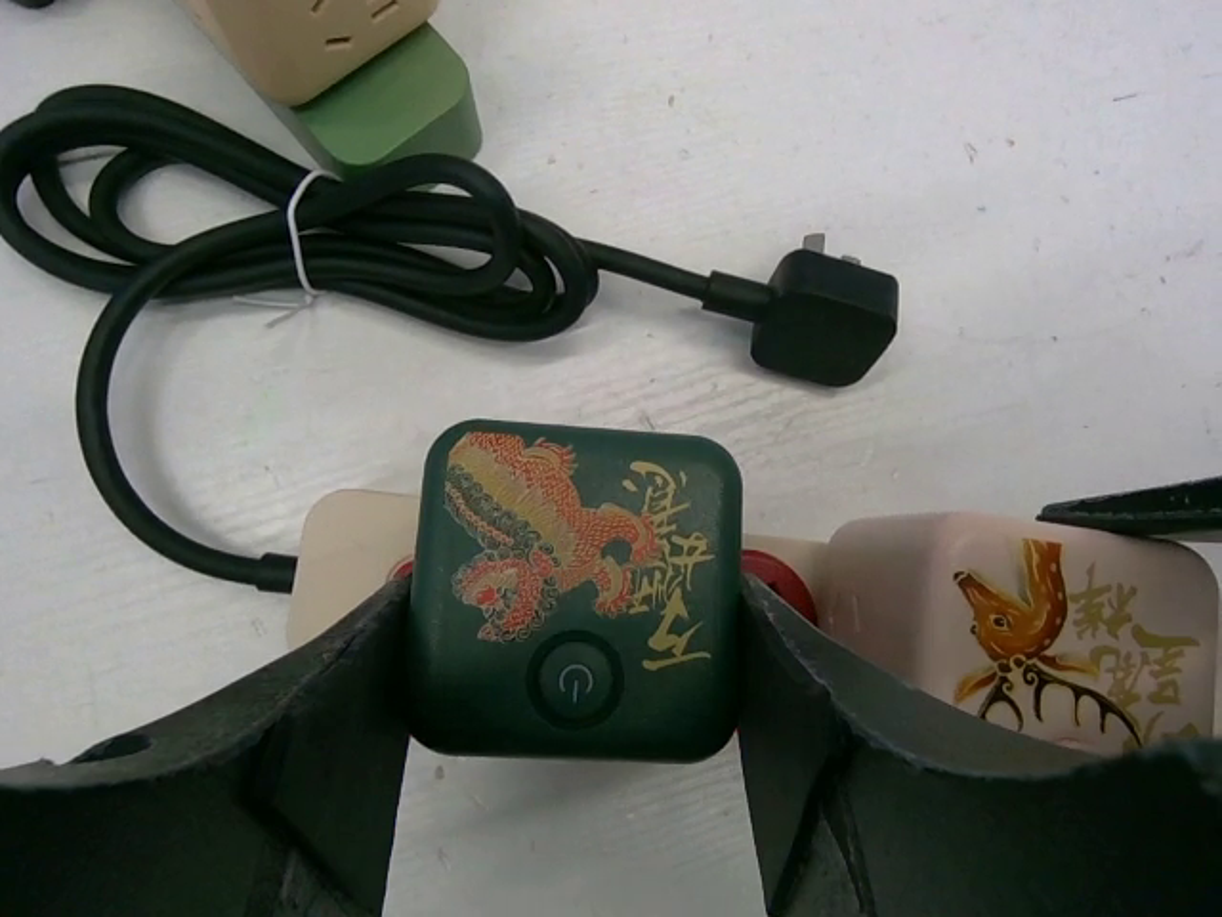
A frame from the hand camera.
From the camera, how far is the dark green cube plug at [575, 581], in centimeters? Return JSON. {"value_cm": 12.1}
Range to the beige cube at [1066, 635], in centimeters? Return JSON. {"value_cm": 13.0}
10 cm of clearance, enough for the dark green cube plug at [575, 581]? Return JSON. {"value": true}
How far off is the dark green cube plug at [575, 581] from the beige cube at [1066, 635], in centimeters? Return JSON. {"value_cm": 8.7}
